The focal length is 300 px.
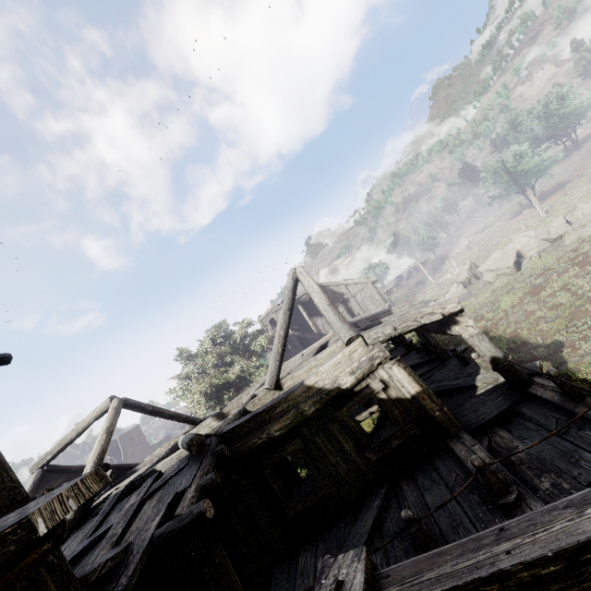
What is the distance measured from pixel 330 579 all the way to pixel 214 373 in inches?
993

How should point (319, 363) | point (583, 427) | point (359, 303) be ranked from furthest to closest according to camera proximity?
point (359, 303) > point (319, 363) > point (583, 427)

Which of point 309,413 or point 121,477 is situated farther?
point 121,477

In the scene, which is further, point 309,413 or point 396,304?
point 396,304

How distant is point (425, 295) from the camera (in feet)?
144

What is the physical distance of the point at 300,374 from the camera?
32.2 ft

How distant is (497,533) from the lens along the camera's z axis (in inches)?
51.6

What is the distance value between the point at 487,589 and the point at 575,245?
20.9 metres

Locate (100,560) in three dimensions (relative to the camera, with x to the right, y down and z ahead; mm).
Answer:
(-3227, 4372, 4883)

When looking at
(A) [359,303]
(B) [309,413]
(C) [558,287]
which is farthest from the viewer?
(A) [359,303]

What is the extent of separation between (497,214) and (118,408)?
263 ft

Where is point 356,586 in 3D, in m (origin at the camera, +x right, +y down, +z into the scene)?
(0.28, 1.32, 1.34)

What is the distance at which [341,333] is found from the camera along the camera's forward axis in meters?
7.60

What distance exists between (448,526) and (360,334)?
3952 millimetres

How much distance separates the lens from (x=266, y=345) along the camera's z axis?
88.9ft

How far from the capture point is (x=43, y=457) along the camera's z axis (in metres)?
12.6

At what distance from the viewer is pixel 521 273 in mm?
19734

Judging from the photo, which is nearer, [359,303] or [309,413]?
[309,413]

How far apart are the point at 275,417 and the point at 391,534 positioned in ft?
10.7

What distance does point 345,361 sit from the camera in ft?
23.9

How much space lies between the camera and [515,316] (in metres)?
14.3

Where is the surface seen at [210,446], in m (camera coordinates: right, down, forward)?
(-2.08, 3.67, 7.19)

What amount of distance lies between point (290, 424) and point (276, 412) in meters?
0.45
